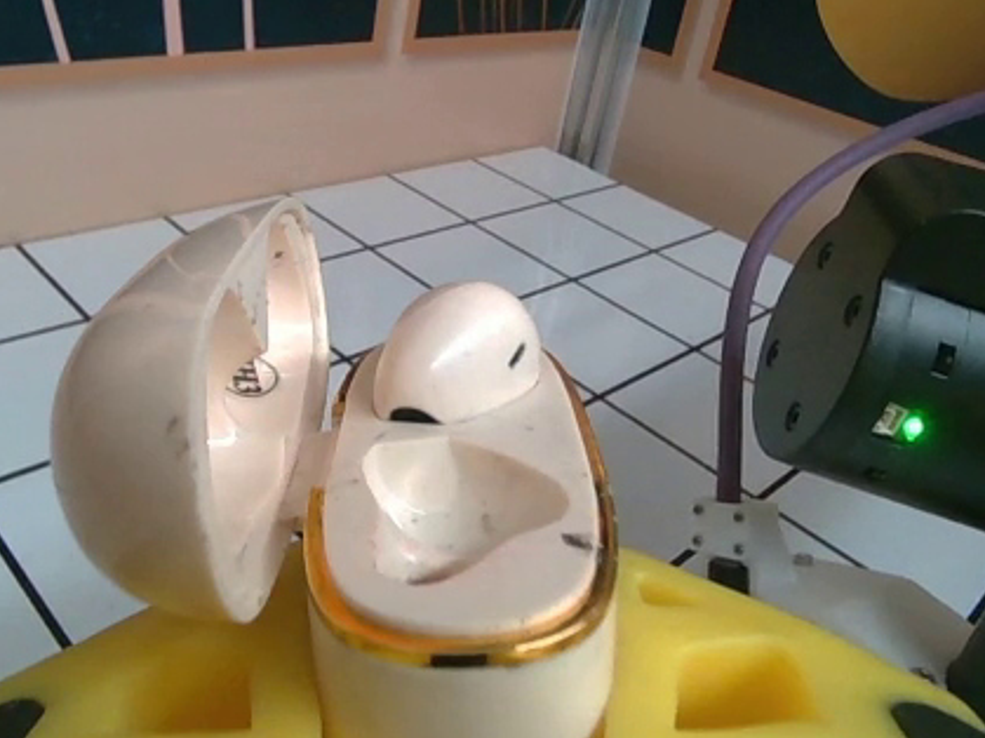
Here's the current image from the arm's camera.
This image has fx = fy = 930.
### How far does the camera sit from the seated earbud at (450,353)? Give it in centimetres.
8.2

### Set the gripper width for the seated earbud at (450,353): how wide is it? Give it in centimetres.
1.5

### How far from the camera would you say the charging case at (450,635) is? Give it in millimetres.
57

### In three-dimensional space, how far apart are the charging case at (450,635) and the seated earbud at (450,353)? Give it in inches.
1.1

